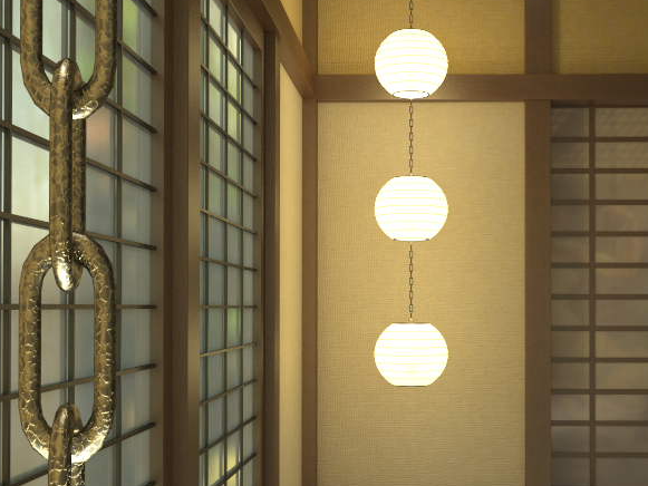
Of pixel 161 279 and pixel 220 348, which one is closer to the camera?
pixel 161 279

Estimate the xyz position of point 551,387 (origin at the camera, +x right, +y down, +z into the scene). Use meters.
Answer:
(1.30, 0.82, 5.52)

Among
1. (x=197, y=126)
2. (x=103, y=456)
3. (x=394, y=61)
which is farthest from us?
(x=394, y=61)

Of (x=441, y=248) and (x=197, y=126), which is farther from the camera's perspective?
(x=441, y=248)

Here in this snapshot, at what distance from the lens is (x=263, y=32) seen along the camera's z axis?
419 centimetres

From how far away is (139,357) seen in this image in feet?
8.08

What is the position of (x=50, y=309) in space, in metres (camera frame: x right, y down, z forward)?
(-0.50, 0.12, 1.87)

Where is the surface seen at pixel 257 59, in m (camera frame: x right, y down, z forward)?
(-0.27, -0.75, 4.13)

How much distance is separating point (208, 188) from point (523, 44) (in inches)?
115

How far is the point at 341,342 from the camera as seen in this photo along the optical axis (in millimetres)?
5530

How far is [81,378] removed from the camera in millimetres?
2042

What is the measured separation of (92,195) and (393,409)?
11.8 feet

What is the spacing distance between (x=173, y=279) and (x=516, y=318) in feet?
10.4

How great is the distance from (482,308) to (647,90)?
1.51 meters

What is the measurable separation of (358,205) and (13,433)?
395 centimetres

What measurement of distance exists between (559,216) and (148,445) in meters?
3.60

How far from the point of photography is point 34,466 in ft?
5.92

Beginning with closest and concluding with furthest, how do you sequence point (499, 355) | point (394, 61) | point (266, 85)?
point (266, 85), point (394, 61), point (499, 355)

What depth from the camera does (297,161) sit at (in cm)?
530

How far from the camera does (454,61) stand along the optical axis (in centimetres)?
557

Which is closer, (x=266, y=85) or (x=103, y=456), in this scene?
(x=103, y=456)

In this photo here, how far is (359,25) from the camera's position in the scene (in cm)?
564

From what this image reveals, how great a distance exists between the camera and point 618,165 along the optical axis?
5562 millimetres
